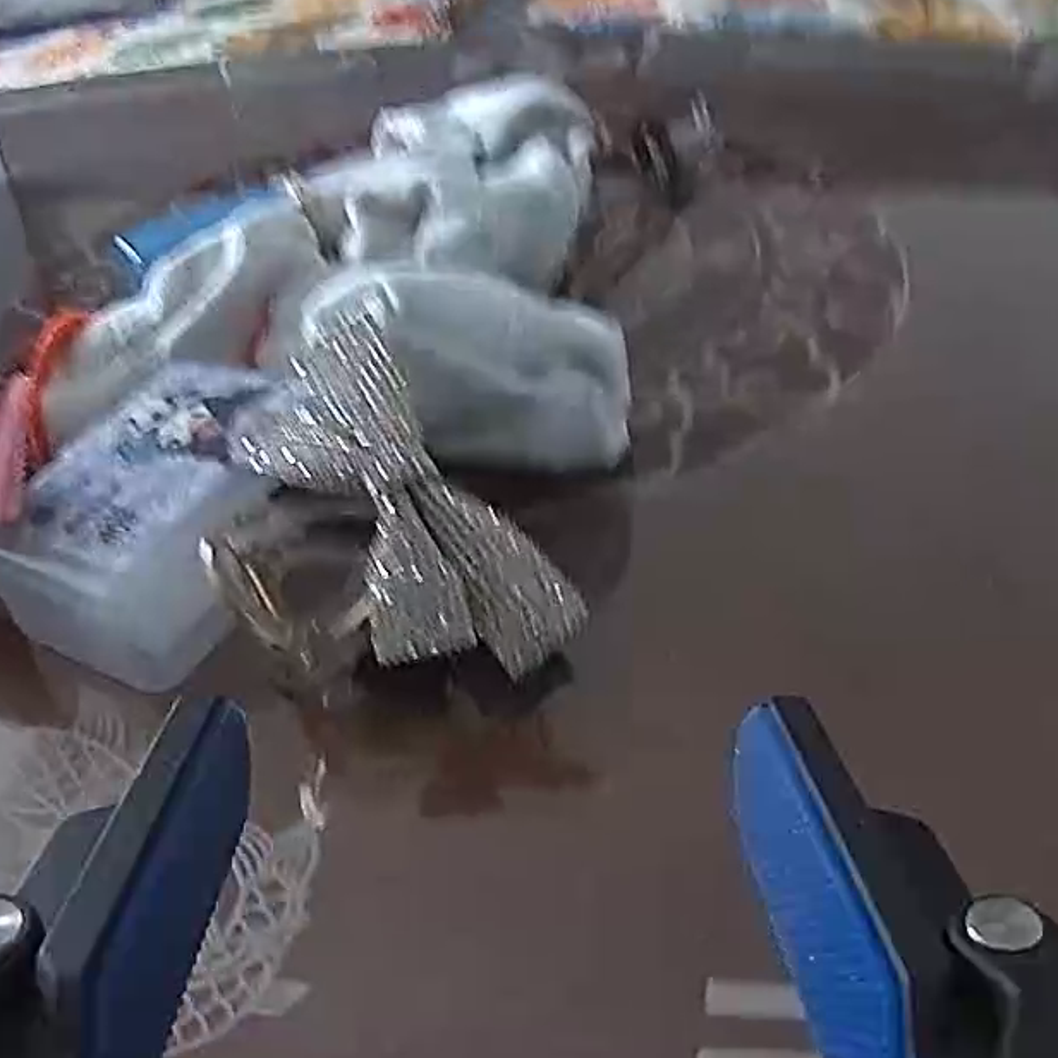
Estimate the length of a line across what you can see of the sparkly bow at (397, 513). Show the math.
Real span: about 8.4 cm
Edge pixels: (296, 372), (515, 678)
Apparent span = sqrt((515 - 296)^2 + (678 - 372)^2) = 376 px
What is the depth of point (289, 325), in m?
0.286
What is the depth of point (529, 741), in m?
0.205
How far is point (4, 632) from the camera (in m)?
0.240
